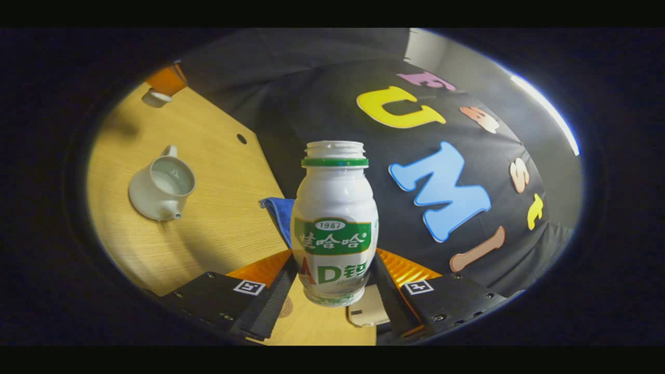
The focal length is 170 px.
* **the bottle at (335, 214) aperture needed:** 5.6 cm
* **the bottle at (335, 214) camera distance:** 9.3 cm
